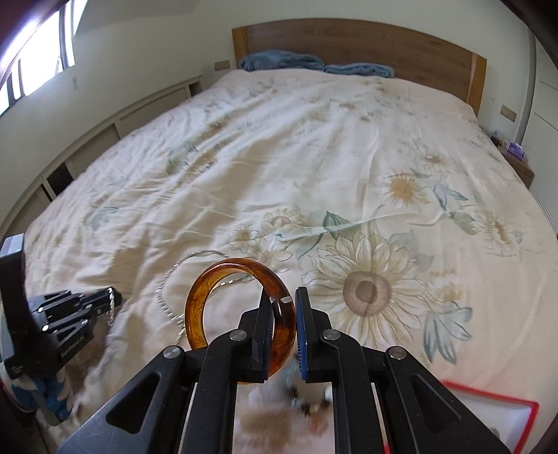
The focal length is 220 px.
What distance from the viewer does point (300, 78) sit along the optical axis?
87.3 centimetres

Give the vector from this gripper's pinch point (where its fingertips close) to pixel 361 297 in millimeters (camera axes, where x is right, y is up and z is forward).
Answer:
(72, -20, 61)

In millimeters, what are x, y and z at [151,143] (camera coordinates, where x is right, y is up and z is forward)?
(-433, 309, 553)

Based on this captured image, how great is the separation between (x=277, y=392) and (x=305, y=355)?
0.107 m

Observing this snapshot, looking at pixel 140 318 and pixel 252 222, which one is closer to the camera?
pixel 140 318

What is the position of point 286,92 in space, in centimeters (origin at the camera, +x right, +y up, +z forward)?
(0.7, 59.7, 73.7)

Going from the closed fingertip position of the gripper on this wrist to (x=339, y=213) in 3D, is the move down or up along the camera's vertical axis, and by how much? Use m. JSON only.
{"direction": "up", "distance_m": 0.067}

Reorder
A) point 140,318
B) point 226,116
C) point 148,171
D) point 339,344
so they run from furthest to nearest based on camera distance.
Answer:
1. point 226,116
2. point 148,171
3. point 140,318
4. point 339,344

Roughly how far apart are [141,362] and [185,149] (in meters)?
0.427

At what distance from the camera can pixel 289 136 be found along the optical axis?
0.414 meters

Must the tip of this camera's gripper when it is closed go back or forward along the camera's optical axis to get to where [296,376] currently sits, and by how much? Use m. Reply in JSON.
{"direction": "forward", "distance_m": 0.019}

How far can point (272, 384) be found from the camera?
14.6 cm

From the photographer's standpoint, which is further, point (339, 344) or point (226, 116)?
point (226, 116)

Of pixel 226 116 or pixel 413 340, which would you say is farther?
pixel 226 116

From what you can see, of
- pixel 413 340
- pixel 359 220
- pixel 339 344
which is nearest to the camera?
pixel 339 344

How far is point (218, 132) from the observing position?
1.621 ft

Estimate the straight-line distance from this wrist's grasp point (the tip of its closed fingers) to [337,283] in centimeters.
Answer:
8.9

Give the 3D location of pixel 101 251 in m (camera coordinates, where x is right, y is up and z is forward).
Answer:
(-0.282, -0.020, 0.242)

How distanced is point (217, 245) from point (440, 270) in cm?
26.5

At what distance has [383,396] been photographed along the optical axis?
0.057m

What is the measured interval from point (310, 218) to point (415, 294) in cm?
15.2

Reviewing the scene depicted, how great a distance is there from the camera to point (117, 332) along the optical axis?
181 mm

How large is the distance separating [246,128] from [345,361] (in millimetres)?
552

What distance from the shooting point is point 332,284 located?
20.1 cm

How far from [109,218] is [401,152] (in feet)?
1.907

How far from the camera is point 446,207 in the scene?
26.3cm

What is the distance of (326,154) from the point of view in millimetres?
368
